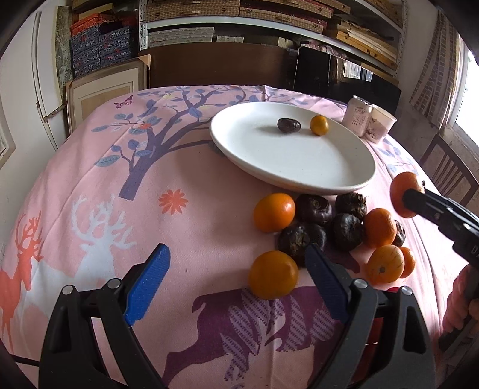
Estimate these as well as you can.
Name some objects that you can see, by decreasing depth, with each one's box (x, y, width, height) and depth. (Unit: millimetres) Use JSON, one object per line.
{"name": "black monitor", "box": [293, 47, 108, 68], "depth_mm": 837}
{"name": "paper cup", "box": [365, 104, 32, 40], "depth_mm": 306}
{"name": "small orange fruit", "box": [310, 115, 19, 21], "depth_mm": 286}
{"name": "white plate", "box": [210, 102, 165, 93], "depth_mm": 254}
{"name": "small orange fruit", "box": [253, 193, 42, 40], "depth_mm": 153}
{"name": "small orange fruit", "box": [363, 208, 34, 41], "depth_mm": 145}
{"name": "small orange fruit", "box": [248, 250, 50, 50], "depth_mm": 116}

